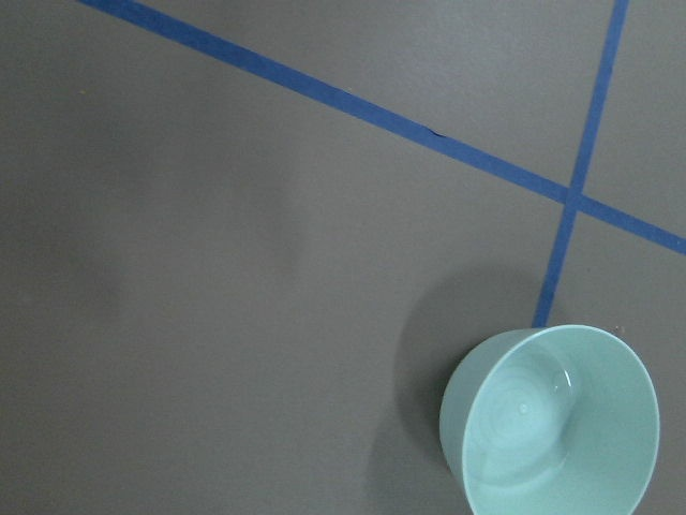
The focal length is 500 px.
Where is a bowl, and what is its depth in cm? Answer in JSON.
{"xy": [551, 415], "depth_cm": 29.8}
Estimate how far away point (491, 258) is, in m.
0.287
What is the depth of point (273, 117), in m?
0.248
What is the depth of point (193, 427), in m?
0.245
